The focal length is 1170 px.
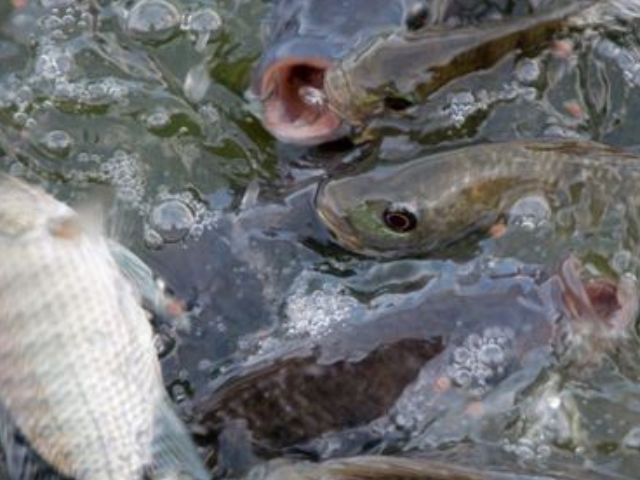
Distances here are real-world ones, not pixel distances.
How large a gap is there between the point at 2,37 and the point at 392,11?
124 centimetres

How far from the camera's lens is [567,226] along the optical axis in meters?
3.10

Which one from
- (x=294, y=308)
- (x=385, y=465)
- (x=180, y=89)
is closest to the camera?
(x=385, y=465)

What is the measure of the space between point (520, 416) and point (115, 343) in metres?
0.99

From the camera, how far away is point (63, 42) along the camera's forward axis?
370 centimetres

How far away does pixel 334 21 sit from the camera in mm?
3346

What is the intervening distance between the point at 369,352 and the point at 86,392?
2.13ft

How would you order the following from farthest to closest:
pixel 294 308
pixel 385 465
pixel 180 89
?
pixel 180 89 → pixel 294 308 → pixel 385 465

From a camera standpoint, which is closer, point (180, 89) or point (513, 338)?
point (513, 338)

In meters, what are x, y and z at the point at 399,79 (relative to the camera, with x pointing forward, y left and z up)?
(3.31, -0.22, 0.45)

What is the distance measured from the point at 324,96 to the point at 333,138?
0.41ft

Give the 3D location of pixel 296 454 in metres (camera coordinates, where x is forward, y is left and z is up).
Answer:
(2.75, 0.05, -0.50)

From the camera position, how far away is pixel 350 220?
307 centimetres

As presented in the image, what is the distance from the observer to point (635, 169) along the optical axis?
10.4ft

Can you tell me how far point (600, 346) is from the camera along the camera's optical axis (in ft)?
9.44

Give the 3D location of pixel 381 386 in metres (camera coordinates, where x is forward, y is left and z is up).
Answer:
(2.74, -0.14, -0.34)

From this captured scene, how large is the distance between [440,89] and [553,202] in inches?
20.6

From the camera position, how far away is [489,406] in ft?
9.24

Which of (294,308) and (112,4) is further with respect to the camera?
(112,4)

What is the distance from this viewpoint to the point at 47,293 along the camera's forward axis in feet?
8.97

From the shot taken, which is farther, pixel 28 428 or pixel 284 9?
pixel 284 9

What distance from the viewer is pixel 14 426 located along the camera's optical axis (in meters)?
2.67

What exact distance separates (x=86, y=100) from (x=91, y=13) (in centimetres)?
36
